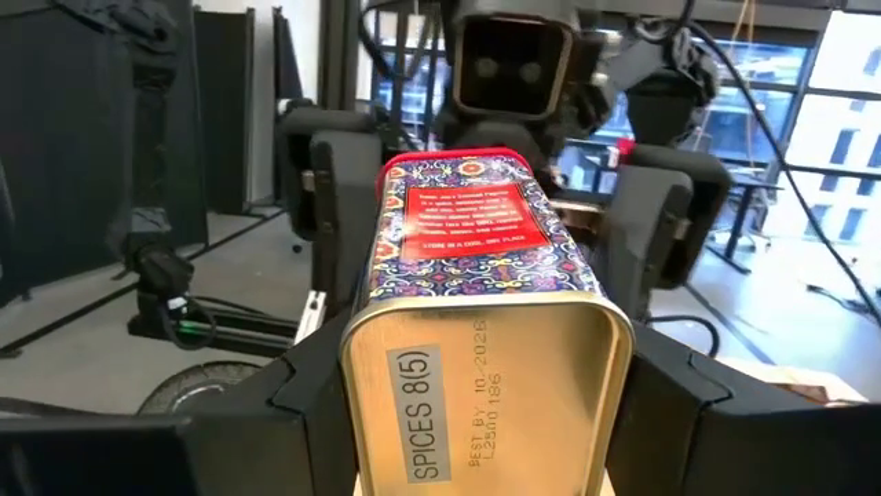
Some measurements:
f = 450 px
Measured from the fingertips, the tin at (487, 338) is 3.5 centimetres away.
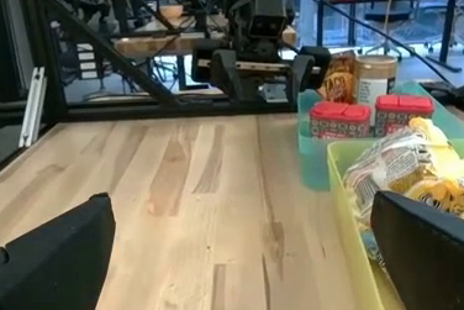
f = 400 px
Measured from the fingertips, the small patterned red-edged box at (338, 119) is 37.8 centimetres away.
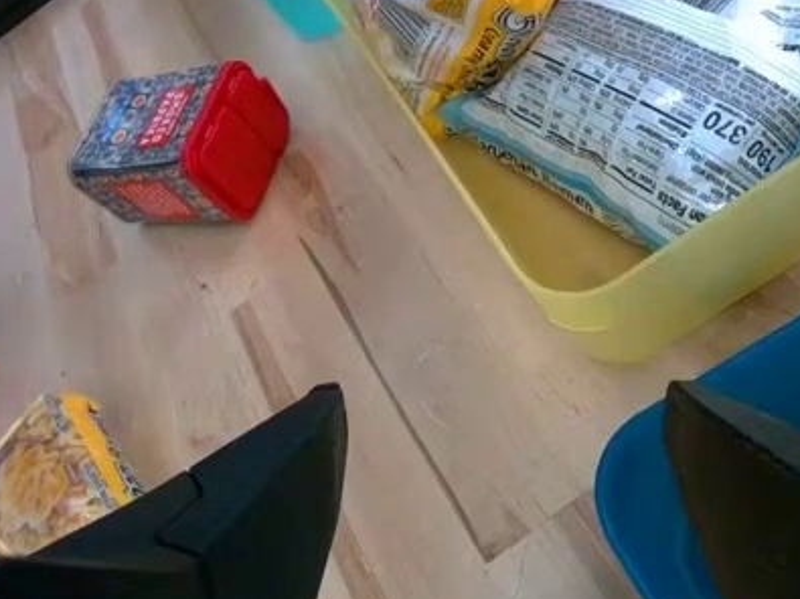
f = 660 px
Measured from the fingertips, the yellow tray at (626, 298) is 6.7 centimetres away.
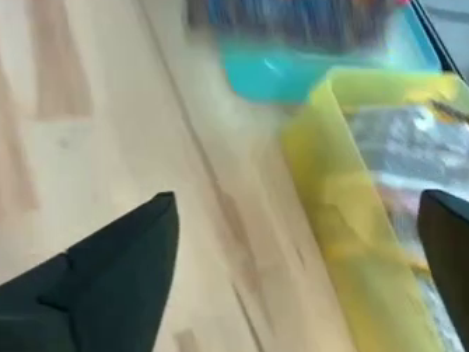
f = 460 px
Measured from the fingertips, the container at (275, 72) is 20.7 centimetres away.
